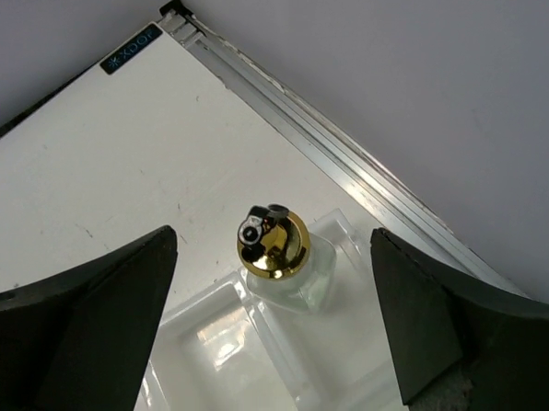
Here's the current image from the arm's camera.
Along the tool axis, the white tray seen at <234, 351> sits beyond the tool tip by 0.038 metres.
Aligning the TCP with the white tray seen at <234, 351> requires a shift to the left.
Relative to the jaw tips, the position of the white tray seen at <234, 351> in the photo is lower.
